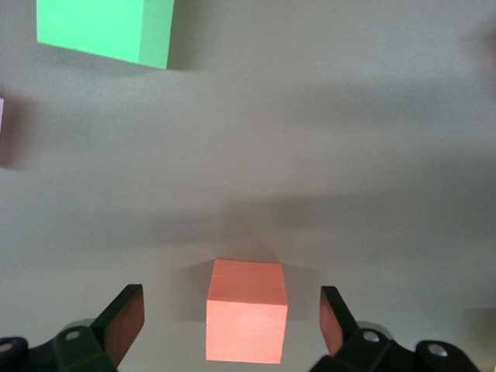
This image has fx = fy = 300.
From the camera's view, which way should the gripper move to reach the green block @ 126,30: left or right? Left
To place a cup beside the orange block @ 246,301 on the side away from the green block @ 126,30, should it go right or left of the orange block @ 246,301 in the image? Right
